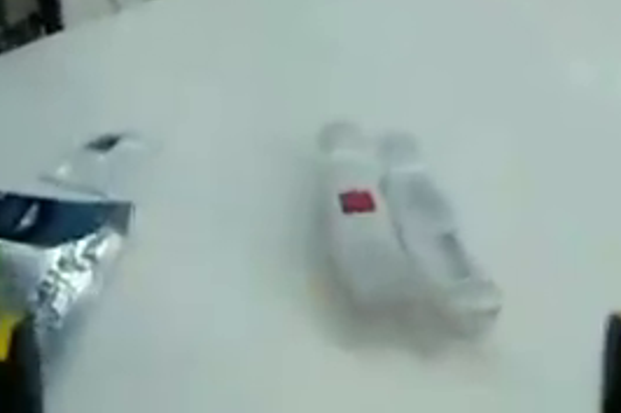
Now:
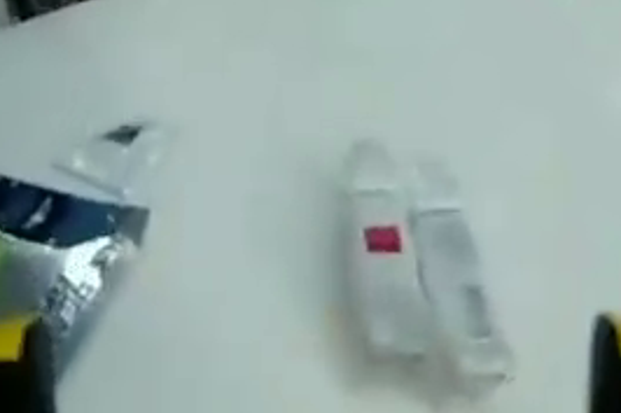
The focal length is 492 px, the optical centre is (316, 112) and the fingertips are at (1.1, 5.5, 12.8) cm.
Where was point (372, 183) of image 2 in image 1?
[345, 157]
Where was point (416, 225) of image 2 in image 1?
[389, 188]
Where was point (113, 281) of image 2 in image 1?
[102, 271]
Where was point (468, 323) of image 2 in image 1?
[448, 266]
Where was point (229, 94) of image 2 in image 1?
[203, 100]
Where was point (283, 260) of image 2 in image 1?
[265, 237]
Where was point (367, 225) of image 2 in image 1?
[341, 191]
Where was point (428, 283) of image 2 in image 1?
[405, 238]
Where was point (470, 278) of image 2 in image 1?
[444, 227]
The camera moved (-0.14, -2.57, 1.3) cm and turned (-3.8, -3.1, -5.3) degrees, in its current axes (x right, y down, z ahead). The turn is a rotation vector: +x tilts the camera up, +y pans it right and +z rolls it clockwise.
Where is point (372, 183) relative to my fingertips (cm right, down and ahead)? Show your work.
In image 1: (345, 157)
Lens distortion: small
With the camera's turn undone = (345, 157) rotated by (3.8, 3.1, 5.3) degrees = (369, 128)
Shift in y = 128 - 183 = -55 px
Pixels from centre = 128 - 112 = 16 px
Depth = (focal length * move down - pixels from centre * move ahead) / shift = (492 * (-2.57) - 16 * 1.3) / (-55) = (-1264.44 - 20.8) / (-55) = -1285.24 / (-55) = 23.4 cm
Right of the camera = (x - centre x) * depth / focal length = (372 - 316) * 23.4 / 492 = 2.7 cm
Down from the camera = (y - centre y) * depth / focal length = (183 - 112) * 23.4 / 492 = 3.4 cm
From the fingertips = (right, down, depth) - fingertips = (2.7, 3.4, 23.4) - (1.1, 5.5, 12.8) = (1.6, -2.1, 10.6) cm
Between the fingers? no
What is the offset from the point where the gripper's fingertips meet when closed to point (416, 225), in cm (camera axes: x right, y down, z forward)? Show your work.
In image 1: (389, 188)
Lens distortion: small
With the camera's turn undone = (389, 188) rotated by (3.8, 3.1, 5.3) degrees = (410, 163)
Shift in y = 163 - 225 = -62 px
Pixels from centre = 163 - 112 = 51 px
Depth = (focal length * move down - pixels from centre * move ahead) / shift = (492 * (-2.57) - 51 * 1.3) / (-62) = (-1264.44 - 66.3) / (-62) = -1330.74 / (-62) = 21.5 cm
Right of the camera: about 4.5 cm
Down from the camera: about 5.1 cm
From the fingertips = (right, down, depth) - fingertips = (4.5, 5.1, 21.5) - (1.1, 5.5, 12.8) = (3.4, -0.4, 8.7) cm
Between the fingers? no
